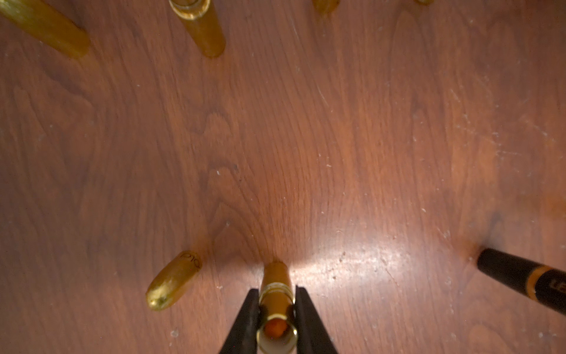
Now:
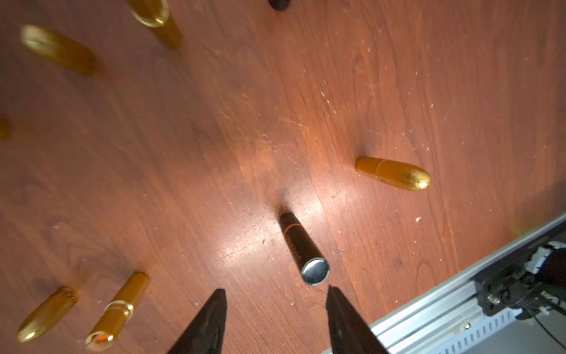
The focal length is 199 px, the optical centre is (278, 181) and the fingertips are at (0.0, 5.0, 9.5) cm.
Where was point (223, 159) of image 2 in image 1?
[434, 150]
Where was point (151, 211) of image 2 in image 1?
[326, 188]
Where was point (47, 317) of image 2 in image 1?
[178, 284]
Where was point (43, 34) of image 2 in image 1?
out of view
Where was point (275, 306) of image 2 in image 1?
out of view
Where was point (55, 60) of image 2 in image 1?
out of view
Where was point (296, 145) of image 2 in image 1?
[532, 159]
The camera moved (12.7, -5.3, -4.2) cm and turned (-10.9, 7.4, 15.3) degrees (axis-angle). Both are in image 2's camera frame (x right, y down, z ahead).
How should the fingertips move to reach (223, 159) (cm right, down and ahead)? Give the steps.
In image 1: (434, 150)
Lens distortion: small
Corrected for the turn = (434, 150) rotated by (10.9, -7.4, -15.3) degrees = (387, 78)
Parallax in x = 387 - 223 = 164 px
Pixels from centre = 387 - 278 = 109 px
Depth = (focal length * move right - pixels from centre * move ahead) / parallax = (199 * 12.7 - 109 * (-4.2)) / 164 = (2527.3 - (-457.8)) / 164 = 2985.1 / 164 = 18.2 cm
Right of the camera = (x - centre x) * depth / focal length = (223 - 278) * 18.2 / 199 = -5.0 cm
Down from the camera = (y - centre y) * depth / focal length = (159 - 181) * 18.2 / 199 = -2.0 cm
Offset = (right, down, depth) - fingertips = (-5.0, -2.0, 18.2) - (0.0, 5.0, 9.5) = (-5.0, -7.0, 8.7) cm
Between the fingers? no
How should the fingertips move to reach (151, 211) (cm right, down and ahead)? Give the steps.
In image 1: (326, 188)
Lens distortion: small
Corrected for the turn = (326, 188) rotated by (10.9, -7.4, -15.3) degrees = (295, 141)
Parallax in x = 295 - 151 = 144 px
Pixels from centre = 295 - 278 = 17 px
Depth = (focal length * move right - pixels from centre * move ahead) / parallax = (199 * 12.7 - 17 * (-4.2)) / 144 = (2527.3 - (-71.4)) / 144 = 2598.7 / 144 = 18.0 cm
Right of the camera: about -11.5 cm
Down from the camera: about 2.5 cm
Offset = (right, down, depth) - fingertips = (-11.5, 2.5, 18.0) - (0.0, 5.0, 9.5) = (-11.5, -2.5, 8.5) cm
Between the fingers? no
